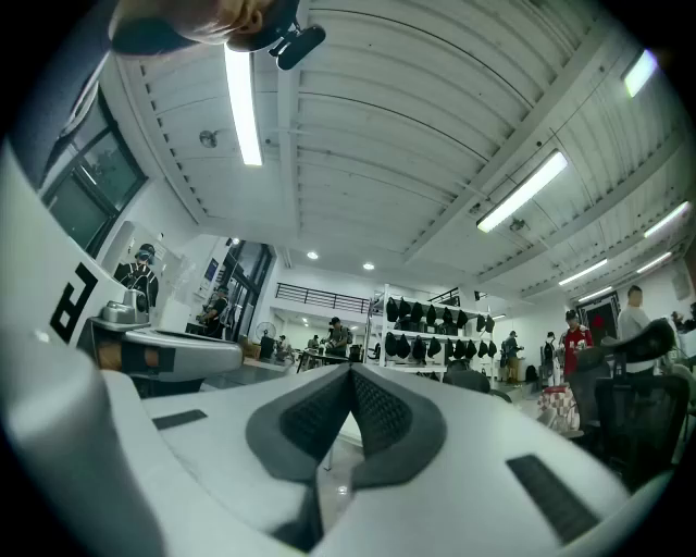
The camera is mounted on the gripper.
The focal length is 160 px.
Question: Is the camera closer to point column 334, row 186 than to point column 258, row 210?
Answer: Yes

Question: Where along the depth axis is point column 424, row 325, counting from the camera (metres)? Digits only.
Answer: 2.10

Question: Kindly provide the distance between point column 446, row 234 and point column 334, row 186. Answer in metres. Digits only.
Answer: 1.77

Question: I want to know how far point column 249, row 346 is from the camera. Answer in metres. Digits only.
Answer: 4.88

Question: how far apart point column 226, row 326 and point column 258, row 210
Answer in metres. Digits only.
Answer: 2.22

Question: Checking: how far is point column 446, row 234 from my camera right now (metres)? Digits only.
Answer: 2.26

